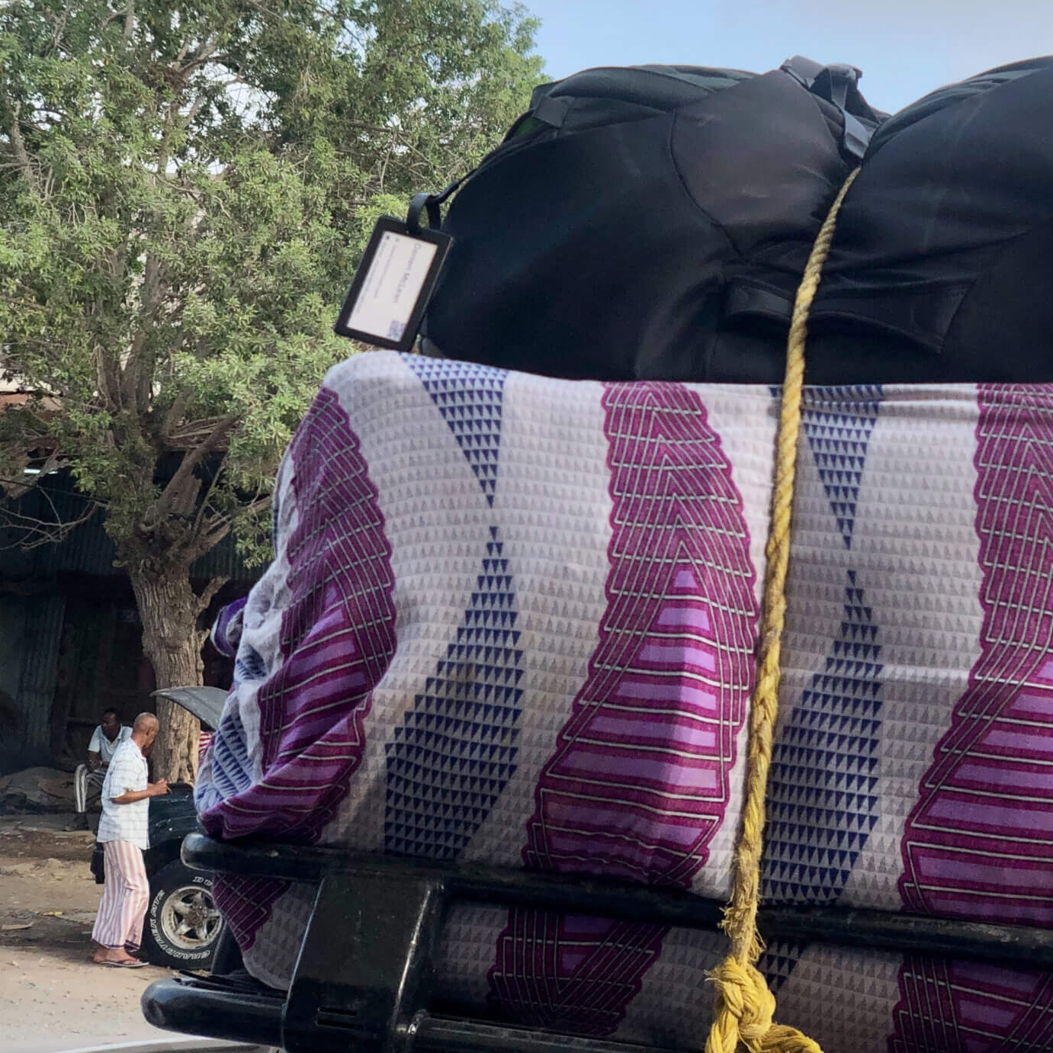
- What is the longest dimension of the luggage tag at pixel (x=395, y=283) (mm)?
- 107mm.
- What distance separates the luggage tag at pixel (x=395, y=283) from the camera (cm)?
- 164.5cm.
